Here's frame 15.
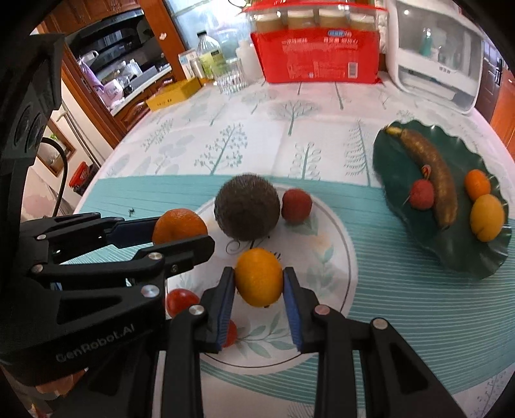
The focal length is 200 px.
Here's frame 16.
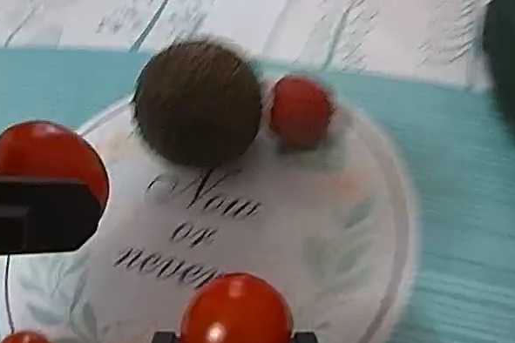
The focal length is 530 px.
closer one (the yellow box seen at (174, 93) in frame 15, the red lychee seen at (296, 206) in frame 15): The red lychee.
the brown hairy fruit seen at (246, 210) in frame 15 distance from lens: 157 mm.
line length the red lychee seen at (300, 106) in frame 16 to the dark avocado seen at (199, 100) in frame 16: 48 mm.
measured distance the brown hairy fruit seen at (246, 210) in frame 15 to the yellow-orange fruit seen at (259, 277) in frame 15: 66 mm.
